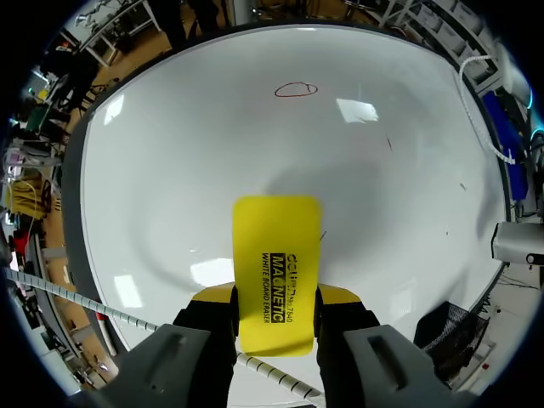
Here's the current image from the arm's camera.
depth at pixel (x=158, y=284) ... 6 inches
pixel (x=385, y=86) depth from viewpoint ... 6 inches
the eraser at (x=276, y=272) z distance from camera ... 3 inches
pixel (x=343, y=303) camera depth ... 3 inches
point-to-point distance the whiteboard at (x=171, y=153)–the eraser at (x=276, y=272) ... 6 inches
